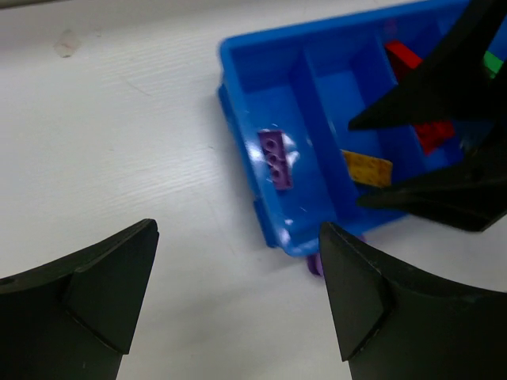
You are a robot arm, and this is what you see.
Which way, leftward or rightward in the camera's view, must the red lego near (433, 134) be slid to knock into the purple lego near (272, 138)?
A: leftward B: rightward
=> A: leftward
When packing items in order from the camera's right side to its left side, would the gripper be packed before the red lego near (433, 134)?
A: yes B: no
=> B: no
